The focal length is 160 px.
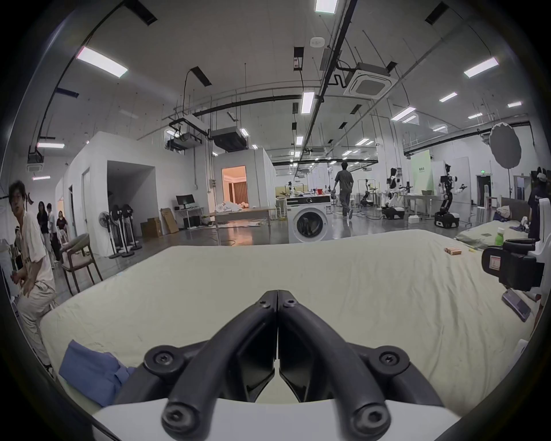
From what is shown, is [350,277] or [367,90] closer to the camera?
[350,277]

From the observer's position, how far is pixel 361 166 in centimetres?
749.6

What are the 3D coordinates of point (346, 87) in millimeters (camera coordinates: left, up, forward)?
(-1615, 3044, 2662)

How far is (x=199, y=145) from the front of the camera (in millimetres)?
5937

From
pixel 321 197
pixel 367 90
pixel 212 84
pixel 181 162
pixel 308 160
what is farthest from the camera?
pixel 308 160

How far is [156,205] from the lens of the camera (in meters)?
4.445

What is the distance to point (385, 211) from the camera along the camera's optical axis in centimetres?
414.7

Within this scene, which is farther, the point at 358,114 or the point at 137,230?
the point at 358,114

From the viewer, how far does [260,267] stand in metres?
0.707

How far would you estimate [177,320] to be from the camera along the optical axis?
344 millimetres

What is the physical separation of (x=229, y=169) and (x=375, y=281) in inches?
299.21

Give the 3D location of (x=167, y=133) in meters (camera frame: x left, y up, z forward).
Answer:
(5.036, 4.035, 5.754)

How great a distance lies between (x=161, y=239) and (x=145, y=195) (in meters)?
1.868

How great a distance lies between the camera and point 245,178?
7178 mm

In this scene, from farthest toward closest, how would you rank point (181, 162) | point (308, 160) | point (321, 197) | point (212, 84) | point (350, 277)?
point (308, 160) > point (181, 162) > point (212, 84) > point (321, 197) > point (350, 277)

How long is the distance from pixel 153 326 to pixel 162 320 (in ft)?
0.126

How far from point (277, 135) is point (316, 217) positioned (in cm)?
795.5

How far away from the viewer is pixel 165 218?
462.6 centimetres

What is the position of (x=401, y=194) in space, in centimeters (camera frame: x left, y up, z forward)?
(-389.0, 82.5, 404.6)

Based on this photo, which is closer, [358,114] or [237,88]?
[237,88]

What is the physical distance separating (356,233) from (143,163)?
6.190 metres

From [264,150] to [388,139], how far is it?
5.666 m

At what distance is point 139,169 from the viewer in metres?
3.980
